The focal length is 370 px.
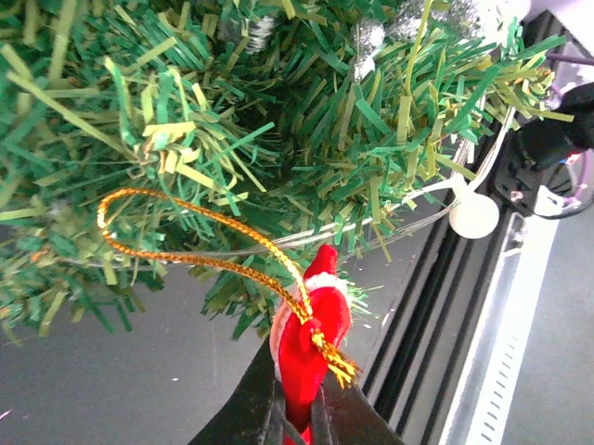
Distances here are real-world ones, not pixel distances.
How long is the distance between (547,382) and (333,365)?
46.1 centimetres

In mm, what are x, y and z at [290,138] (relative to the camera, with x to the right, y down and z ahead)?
(-3, -27, 113)

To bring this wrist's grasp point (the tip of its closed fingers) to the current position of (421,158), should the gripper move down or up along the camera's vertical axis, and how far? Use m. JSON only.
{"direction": "up", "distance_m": 0.048}

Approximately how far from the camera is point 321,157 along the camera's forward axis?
0.100 m

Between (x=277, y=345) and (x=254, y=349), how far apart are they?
0.235 m

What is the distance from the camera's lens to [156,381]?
0.259 meters

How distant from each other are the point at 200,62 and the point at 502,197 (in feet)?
1.450

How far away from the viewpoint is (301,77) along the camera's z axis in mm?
113

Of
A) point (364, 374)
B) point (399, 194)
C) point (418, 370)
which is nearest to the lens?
point (399, 194)

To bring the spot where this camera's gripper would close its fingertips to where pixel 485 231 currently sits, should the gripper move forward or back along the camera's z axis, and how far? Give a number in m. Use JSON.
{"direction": "forward", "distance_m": 0.028}

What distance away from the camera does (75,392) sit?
0.784 ft

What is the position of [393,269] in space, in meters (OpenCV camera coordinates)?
(0.095, 0.044, 0.363)

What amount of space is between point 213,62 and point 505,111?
88mm

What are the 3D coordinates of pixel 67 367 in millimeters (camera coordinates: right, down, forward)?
(-154, 95, 240)

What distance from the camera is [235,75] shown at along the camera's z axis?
4.29 inches

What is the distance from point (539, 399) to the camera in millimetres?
396

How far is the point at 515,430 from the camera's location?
0.374 meters

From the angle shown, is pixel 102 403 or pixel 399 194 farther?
pixel 102 403

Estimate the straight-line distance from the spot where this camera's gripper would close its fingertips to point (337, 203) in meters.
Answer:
0.040

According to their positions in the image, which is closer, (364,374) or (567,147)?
(364,374)

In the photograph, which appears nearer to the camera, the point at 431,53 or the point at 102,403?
the point at 431,53

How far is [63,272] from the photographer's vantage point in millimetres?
94

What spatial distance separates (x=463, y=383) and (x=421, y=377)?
52 millimetres

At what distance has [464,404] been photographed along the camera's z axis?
1.171ft

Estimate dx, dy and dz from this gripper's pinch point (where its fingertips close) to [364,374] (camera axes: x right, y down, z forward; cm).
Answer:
(5.8, 10.0, 22.8)

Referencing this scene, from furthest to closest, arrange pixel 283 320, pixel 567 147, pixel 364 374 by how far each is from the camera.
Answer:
pixel 567 147
pixel 364 374
pixel 283 320

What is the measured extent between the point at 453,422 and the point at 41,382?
347 millimetres
